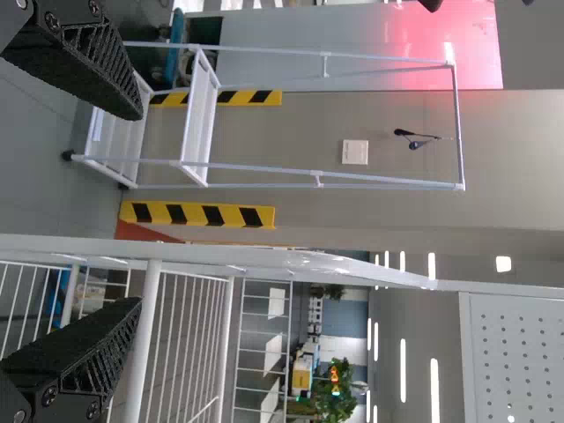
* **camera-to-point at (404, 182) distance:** 134 centimetres.
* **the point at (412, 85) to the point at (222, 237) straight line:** 130 centimetres.
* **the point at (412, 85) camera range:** 171 centimetres.
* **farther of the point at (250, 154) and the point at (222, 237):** The point at (222, 237).
